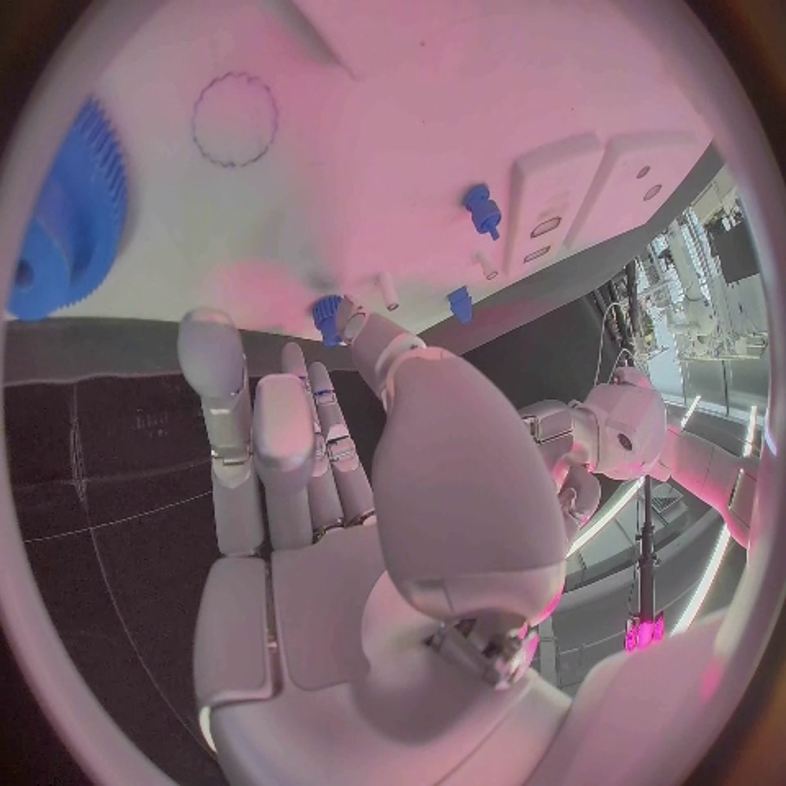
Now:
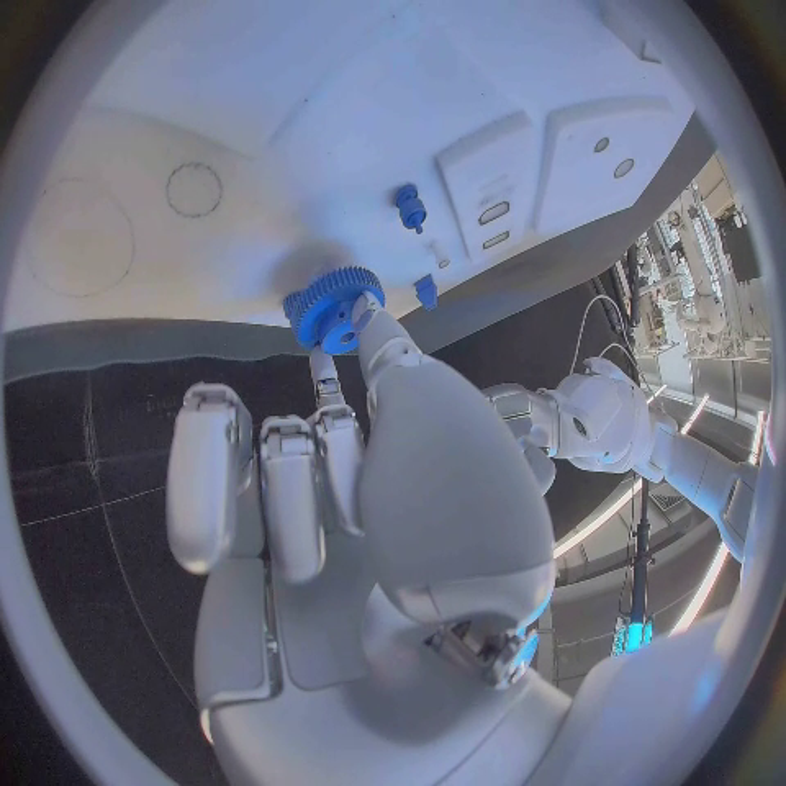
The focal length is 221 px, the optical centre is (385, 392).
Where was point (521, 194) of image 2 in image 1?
[572, 210]
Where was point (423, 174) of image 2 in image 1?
[498, 177]
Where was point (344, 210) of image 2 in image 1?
[414, 201]
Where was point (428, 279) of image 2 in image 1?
[463, 290]
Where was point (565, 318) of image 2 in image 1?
[568, 329]
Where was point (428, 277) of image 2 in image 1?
[463, 288]
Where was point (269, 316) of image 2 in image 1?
[292, 325]
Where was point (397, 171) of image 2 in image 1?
[475, 168]
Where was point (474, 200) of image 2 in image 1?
[537, 212]
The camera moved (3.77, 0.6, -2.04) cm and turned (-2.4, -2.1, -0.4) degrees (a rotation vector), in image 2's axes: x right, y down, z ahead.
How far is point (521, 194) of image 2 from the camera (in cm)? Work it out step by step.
Match in image 1: (572, 210)
Lens distortion: too large to triangulate
Estimated depth ≈ 10.8 cm
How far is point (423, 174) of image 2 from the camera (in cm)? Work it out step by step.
Match in image 1: (498, 177)
Lens distortion: too large to triangulate
Estimated depth ≈ 9.2 cm
